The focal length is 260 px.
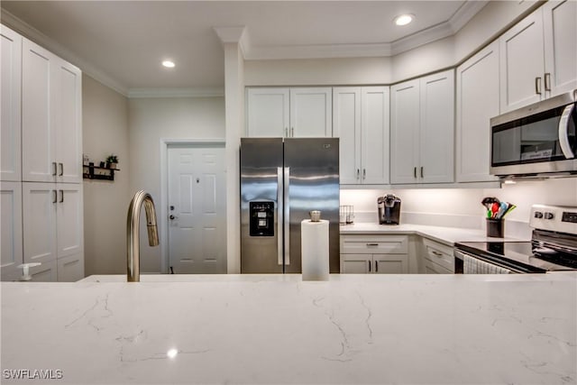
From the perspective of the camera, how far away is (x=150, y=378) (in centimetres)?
32

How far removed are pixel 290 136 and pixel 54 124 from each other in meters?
2.02

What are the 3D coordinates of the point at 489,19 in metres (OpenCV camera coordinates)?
(1.56, -1.34, 2.04)

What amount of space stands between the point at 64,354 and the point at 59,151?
2.33 meters

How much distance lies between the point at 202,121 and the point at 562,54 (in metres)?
3.69

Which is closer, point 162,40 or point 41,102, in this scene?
point 41,102

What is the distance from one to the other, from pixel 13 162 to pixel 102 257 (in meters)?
1.88

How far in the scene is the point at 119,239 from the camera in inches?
139

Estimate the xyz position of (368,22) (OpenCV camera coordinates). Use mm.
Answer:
(718, -1533, 2365)

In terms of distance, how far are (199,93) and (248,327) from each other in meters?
3.99

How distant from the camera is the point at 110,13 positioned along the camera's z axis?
219 cm

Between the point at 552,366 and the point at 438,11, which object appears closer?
the point at 552,366

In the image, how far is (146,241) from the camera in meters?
3.85

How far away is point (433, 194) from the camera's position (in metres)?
2.94

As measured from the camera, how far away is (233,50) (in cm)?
251

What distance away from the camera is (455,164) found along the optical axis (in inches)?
96.2

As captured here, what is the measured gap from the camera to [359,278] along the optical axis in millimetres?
960

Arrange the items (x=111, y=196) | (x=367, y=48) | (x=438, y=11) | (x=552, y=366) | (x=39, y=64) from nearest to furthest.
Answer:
(x=552, y=366), (x=39, y=64), (x=438, y=11), (x=367, y=48), (x=111, y=196)

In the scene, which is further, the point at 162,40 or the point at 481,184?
the point at 162,40

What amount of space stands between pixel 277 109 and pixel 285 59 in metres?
0.54

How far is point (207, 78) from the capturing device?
353 cm

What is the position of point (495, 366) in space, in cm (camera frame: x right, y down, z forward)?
(26, 22, 33)

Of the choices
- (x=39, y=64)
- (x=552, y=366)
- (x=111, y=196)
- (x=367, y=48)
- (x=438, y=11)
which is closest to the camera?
(x=552, y=366)
